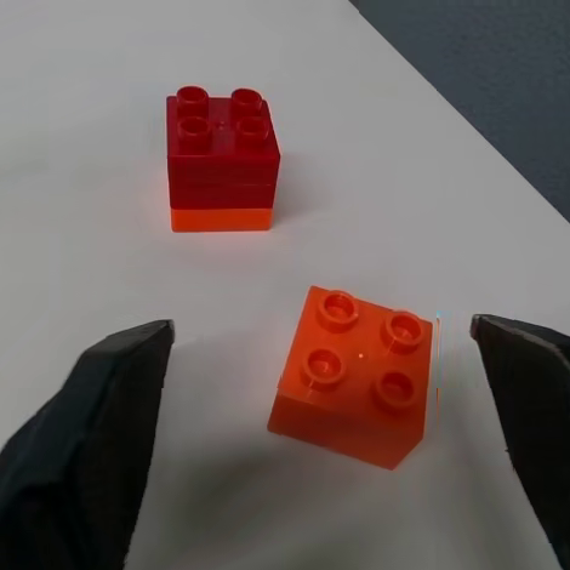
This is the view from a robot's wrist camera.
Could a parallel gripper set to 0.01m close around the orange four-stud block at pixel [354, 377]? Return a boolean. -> False
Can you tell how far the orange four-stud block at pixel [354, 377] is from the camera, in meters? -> 0.104m
